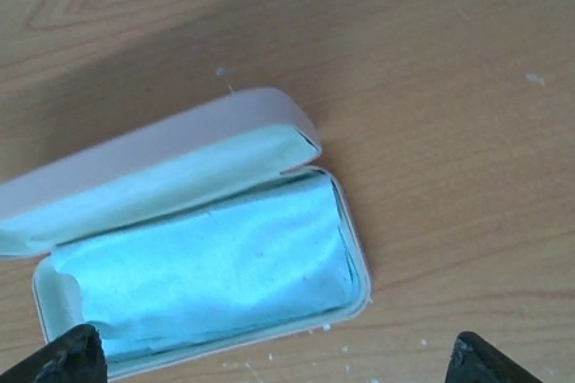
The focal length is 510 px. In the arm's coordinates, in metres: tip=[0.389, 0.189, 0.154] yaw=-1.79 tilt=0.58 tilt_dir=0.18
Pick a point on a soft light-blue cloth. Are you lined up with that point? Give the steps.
Soft light-blue cloth: at (259, 259)
Spot straight below the gripper: (354, 264)
Error right in the picture ~ -0.042 m
Error up in the picture ~ 0.002 m
Picture right, in the arm's axes = (cos(yaw), sin(yaw)) = (cos(-1.79), sin(-1.79)) = (-0.217, -0.976)
Picture up, in the arm's axes = (-sin(yaw), cos(yaw)) = (0.976, -0.217)
Move = error right * picture right + error up * picture up = -0.042 * (-0.217, -0.976) + 0.002 * (0.976, -0.217) = (0.011, 0.041) m
Goal = tip + move = (0.389, 0.189) + (0.011, 0.041) = (0.400, 0.230) m
Distance to move = sqrt(0.011**2 + 0.041**2) = 0.042 m
Lined up (within 0.02 m)? 0.042 >= 0.02, so no
